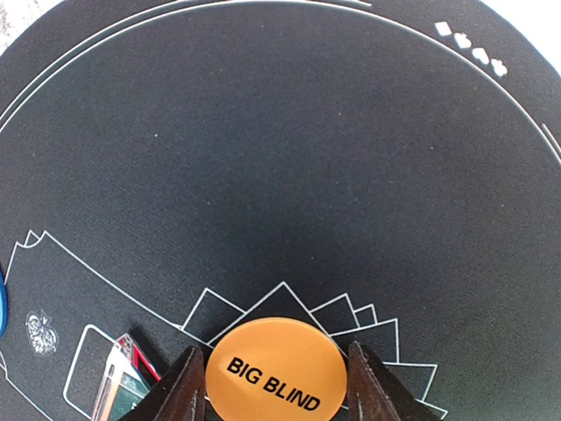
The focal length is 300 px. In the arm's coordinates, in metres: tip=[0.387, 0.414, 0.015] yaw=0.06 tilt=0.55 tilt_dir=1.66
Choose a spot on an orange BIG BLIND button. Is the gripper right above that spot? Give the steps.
Orange BIG BLIND button: pixel (275, 368)
Spot straight below the gripper: (276, 361)
Error right in the picture ≈ 0.000 m
Error up in the picture ≈ -0.001 m
Picture right, in the arm's axes = (cos(yaw), sin(yaw)) = (cos(0.06), sin(0.06)) = (0.998, 0.060)
Picture up, in the arm's axes = (-sin(yaw), cos(yaw)) = (-0.060, 0.998)
Move = error right * picture right + error up * picture up = 0.000 * (0.998, 0.060) + (-0.001) * (-0.060, 0.998) = (0.000, -0.001) m
Goal = tip + move = (0.387, 0.414) + (0.000, -0.001) = (0.387, 0.413) m
Length of the move = sqrt(0.000^2 + (-0.001)^2) = 0.001 m
Lined up (within 0.02 m)? 0.001 < 0.02, so yes
